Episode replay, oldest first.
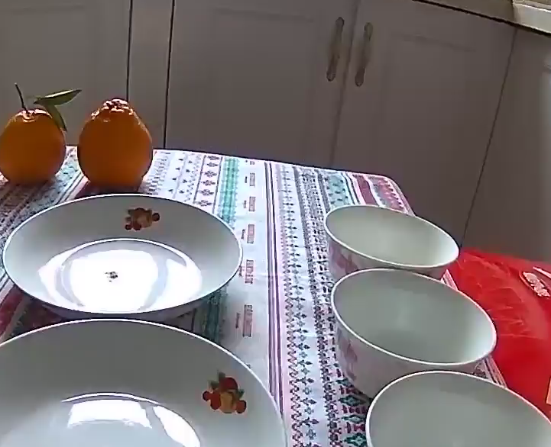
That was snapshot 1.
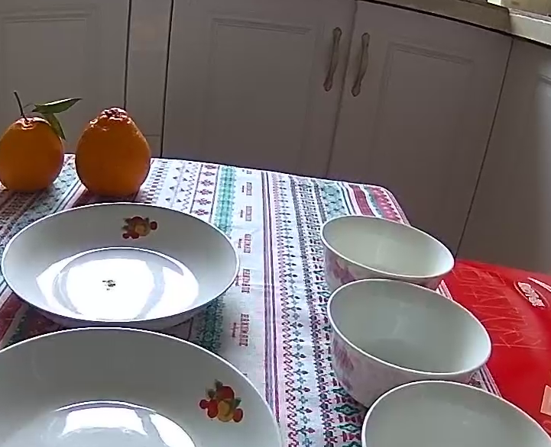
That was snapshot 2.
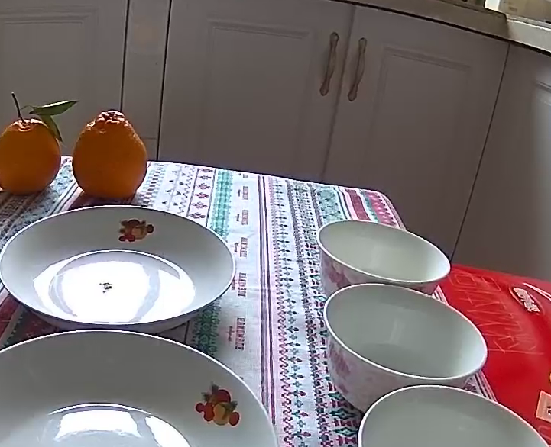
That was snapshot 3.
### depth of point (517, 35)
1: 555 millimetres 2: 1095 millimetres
2

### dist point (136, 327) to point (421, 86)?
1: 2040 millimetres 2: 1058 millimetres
2

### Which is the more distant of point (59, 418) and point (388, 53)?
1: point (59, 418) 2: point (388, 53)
2

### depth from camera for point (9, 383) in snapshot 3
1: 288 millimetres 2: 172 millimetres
1

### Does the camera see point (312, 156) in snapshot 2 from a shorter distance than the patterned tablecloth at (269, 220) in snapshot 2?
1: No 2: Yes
1

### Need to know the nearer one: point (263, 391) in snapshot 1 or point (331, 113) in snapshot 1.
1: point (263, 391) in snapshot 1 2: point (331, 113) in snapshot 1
1

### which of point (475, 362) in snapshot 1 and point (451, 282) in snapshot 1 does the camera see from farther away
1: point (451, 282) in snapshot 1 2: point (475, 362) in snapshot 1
1

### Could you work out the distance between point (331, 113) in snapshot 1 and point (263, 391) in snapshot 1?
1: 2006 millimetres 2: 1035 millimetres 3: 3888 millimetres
2

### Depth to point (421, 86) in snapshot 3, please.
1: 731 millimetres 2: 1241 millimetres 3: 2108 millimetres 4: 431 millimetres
2

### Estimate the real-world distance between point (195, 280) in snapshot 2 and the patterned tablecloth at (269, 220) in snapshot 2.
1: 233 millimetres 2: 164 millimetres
2

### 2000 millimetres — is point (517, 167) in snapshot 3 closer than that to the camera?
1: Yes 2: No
1

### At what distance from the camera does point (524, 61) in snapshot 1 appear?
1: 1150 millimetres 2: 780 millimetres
1

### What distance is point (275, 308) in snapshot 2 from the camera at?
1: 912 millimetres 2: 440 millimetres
2

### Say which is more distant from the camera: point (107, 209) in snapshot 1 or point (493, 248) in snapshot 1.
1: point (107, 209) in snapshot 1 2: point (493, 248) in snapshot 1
2

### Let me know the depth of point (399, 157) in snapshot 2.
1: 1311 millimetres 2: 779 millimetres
1

